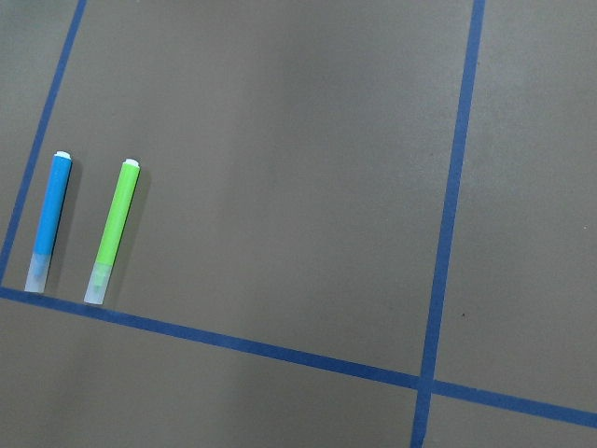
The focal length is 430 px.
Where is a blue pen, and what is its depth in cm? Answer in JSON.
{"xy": [61, 162], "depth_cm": 40.7}
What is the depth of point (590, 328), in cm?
31.8
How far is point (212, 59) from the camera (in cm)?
41.9
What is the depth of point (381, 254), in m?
0.354
